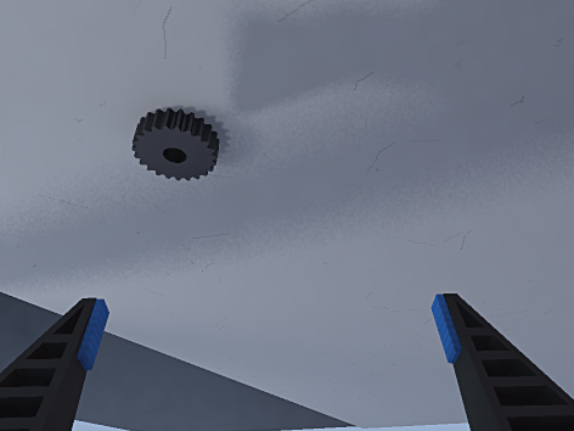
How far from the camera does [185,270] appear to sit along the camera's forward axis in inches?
10.51

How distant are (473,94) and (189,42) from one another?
9.1 cm

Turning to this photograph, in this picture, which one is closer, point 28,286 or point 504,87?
point 504,87

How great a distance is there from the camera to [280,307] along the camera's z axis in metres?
0.310

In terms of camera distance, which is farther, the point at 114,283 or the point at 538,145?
the point at 114,283

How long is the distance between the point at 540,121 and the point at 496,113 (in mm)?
16

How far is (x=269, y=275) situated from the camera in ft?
0.881

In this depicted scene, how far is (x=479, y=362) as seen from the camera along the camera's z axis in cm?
11.1

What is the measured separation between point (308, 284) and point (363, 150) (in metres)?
0.124

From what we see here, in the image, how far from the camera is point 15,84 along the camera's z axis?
0.152 metres

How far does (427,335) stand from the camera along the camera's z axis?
1.137 feet

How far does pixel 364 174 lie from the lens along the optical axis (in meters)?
0.185

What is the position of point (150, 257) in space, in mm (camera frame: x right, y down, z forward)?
(-76, 23, 254)

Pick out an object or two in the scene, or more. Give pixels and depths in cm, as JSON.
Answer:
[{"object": "gear", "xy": [178, 135], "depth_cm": 15.7}]

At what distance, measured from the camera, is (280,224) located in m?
0.220

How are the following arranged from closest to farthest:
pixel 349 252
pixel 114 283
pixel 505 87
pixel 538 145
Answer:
pixel 505 87 < pixel 538 145 < pixel 349 252 < pixel 114 283

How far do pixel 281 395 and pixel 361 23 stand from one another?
0.490 metres

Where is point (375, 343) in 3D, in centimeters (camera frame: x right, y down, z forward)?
(7.1, 10.3, 36.8)
